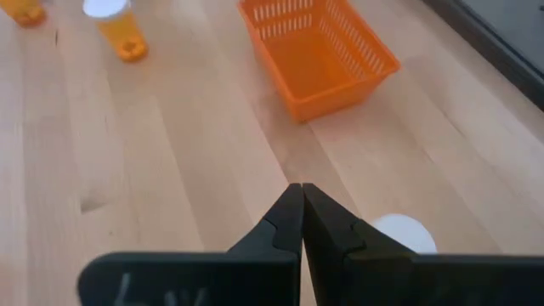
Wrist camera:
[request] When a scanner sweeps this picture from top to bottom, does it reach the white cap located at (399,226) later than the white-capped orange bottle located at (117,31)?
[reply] yes
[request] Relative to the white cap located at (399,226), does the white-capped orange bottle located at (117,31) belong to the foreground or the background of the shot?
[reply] the background
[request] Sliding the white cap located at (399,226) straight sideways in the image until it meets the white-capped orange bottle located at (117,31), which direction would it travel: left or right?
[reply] left
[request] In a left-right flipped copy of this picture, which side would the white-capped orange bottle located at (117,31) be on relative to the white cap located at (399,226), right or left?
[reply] right
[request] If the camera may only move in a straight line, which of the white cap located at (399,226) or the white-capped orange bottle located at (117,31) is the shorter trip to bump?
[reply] the white cap
